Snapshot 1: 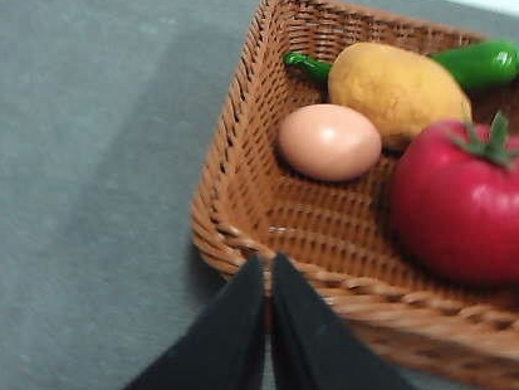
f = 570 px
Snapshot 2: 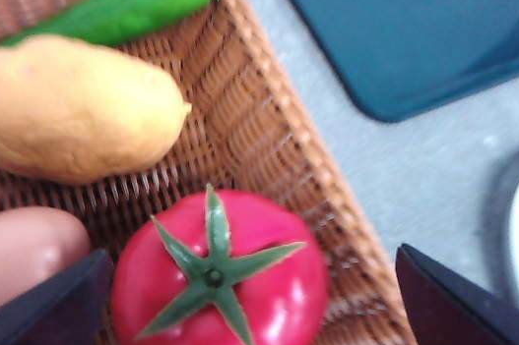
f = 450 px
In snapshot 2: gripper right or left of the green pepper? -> Right
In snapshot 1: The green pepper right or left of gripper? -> Right
